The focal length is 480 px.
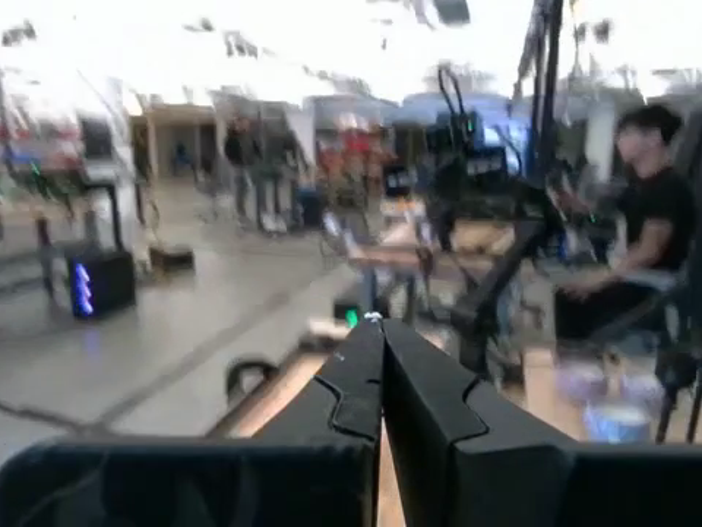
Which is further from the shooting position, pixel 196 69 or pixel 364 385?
pixel 196 69

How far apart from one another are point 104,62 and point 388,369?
4.514 m

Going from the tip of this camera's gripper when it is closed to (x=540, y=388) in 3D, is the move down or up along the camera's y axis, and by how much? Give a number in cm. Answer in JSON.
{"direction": "down", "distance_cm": 13.9}

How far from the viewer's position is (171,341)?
3.014m

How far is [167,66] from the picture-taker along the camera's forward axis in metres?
3.971

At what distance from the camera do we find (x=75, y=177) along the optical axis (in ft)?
12.375

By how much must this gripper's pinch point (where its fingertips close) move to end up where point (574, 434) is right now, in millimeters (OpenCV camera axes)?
(236, 166, 410)

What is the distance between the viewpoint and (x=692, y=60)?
3.631 metres

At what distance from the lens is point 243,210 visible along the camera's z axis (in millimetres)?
4637

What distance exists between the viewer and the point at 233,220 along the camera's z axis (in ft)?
15.338

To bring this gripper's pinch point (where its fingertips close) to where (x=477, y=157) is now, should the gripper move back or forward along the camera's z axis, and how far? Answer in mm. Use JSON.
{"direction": "forward", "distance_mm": 588}

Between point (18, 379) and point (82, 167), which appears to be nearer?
point (18, 379)

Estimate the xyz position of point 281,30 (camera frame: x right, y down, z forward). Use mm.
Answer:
(-574, -1914, 3867)

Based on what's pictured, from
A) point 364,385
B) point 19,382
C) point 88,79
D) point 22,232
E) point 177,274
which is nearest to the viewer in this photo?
point 364,385

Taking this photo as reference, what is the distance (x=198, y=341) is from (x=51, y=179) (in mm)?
1911

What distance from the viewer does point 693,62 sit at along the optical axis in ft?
11.914

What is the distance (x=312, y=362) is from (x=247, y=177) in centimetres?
379.2

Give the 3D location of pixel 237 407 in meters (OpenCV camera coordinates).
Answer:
(-0.201, 0.255, 0.828)

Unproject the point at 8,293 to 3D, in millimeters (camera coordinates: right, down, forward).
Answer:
(-2671, 233, 3562)

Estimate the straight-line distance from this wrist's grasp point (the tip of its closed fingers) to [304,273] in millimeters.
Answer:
4427

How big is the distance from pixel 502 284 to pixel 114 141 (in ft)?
12.918

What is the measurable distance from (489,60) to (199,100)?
2.420 m

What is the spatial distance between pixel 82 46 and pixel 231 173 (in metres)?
1.556

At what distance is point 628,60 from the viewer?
11.979ft

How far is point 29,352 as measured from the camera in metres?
2.794

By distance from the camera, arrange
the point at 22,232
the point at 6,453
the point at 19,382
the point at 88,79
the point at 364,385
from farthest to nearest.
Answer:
the point at 88,79
the point at 22,232
the point at 19,382
the point at 6,453
the point at 364,385

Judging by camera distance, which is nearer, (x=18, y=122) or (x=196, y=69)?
(x=18, y=122)
